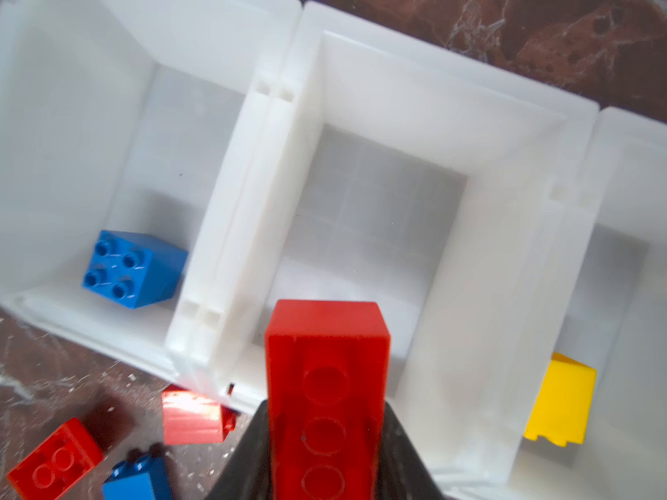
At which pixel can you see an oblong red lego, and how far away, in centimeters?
(327,359), 7.2 centimeters

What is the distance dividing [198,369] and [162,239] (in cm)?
10.7

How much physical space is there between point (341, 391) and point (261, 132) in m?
0.092

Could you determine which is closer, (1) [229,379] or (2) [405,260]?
(1) [229,379]

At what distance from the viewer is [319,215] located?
0.186 meters

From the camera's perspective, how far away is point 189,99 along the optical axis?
0.612 feet

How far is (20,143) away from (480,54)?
26.2cm

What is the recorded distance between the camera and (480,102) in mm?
119

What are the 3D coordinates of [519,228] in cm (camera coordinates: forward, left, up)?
(11.8, -7.5, 0.8)

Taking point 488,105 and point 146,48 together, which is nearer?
point 488,105

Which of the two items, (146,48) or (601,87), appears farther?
(601,87)

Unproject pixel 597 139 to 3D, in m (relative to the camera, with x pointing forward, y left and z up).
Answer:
(0.112, -0.099, 0.039)

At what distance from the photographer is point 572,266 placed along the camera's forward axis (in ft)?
0.364

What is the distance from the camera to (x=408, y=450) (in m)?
0.070

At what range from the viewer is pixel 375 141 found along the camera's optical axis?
0.609 ft

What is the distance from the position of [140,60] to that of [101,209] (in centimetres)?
9.3

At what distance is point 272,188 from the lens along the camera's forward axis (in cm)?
11.3

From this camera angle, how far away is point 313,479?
7.7 centimetres
